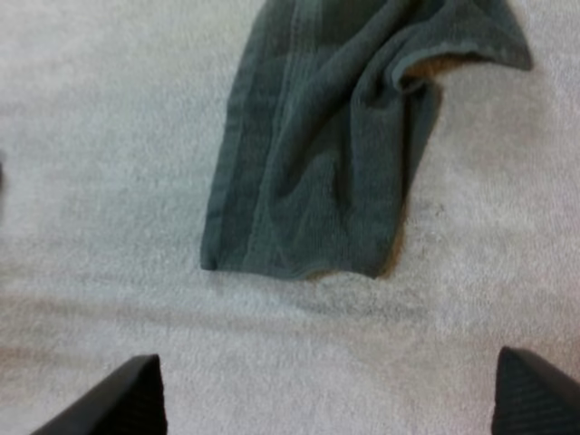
The nearer to the camera, of the spot at pixel (53, 114) and the spot at pixel (543, 303), is the spot at pixel (543, 303).
Looking through the camera, the spot at pixel (544, 25) is about 406 mm away.
The depth at the spot at pixel (511, 169) is 391 mm.
Judging by eye, the spot at pixel (216, 267) is 459 mm from the camera.
The spot at pixel (75, 156) appears at a camera distance of 547 mm.
The range from the camera to the spot at pixel (15, 291) is 536 mm.
